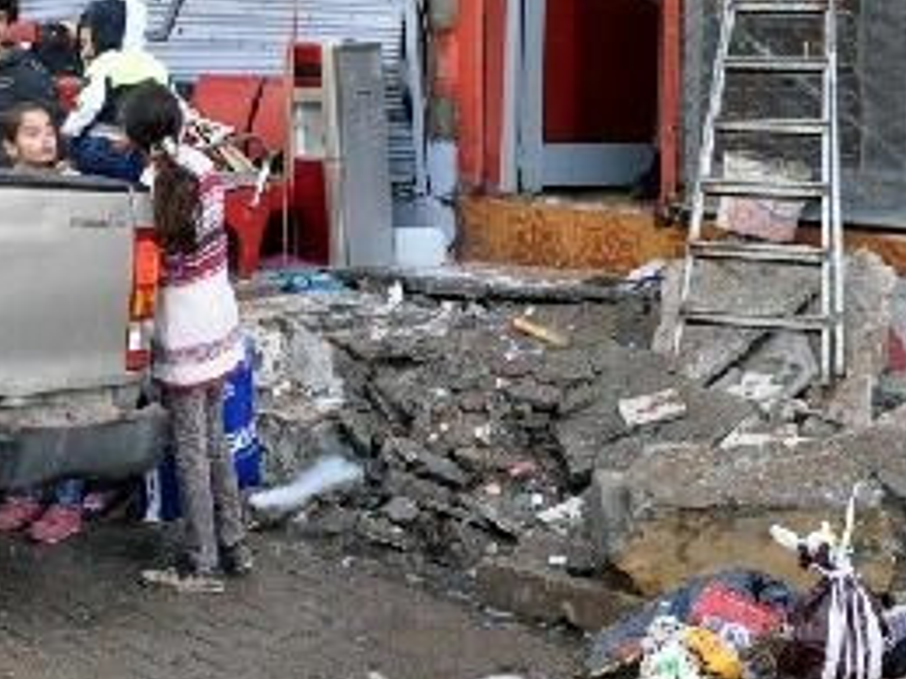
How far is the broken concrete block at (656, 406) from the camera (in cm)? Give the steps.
Edges: (619, 415), (685, 401)
Physical span ~ 23.0 cm
Span in the image = sqrt((685 - 619)**2 + (415 - 401)**2) = 67 px
Focal length ~ 1830 px
Distance = focal length * physical span / span in the image = 1830 * 23.0 / 67 = 628.2 cm
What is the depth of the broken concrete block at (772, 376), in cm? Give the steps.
Edges: (737, 398), (809, 336)
Physical span ~ 32.9 cm
Span in the image = sqrt((809 - 737)**2 + (398 - 336)**2) = 95 px
Distance = focal length * physical span / span in the image = 1830 * 32.9 / 95 = 633.8 cm
